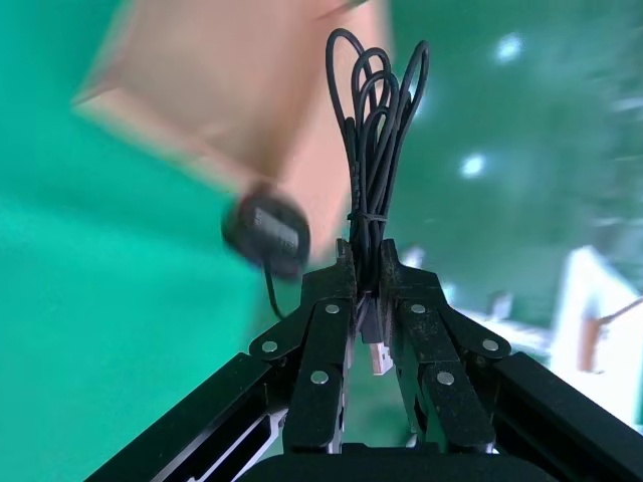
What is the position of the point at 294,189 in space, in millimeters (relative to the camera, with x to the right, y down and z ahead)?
(-29, -57, 486)

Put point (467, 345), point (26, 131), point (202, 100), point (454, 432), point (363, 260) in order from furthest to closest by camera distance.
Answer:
point (202, 100) > point (26, 131) > point (363, 260) > point (467, 345) > point (454, 432)

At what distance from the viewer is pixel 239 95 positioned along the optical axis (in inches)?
18.37

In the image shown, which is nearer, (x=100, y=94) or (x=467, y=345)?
(x=467, y=345)

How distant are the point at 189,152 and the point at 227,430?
0.382 m

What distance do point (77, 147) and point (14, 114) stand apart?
46 millimetres

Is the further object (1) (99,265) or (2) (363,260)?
(1) (99,265)

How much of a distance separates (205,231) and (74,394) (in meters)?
0.181

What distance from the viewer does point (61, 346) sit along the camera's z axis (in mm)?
363

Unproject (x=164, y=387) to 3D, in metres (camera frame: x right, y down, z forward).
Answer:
(-0.151, 0.141, 0.424)

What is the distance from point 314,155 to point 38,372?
1.098 ft

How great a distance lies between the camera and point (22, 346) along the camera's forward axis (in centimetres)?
34.5

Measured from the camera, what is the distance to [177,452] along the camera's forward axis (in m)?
0.073

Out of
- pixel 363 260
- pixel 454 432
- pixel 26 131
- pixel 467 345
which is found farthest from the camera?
pixel 26 131

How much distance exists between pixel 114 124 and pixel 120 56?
0.195 feet

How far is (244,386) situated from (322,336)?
0.022 m

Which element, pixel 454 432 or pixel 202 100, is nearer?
pixel 454 432

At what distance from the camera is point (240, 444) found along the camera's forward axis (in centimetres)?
8.7

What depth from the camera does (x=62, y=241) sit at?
35.7 centimetres

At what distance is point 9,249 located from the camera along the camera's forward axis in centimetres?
33.5

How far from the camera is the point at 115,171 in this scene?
0.380 metres

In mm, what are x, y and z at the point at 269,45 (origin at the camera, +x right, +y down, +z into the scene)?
(-57, -216, 486)

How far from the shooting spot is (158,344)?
0.417m
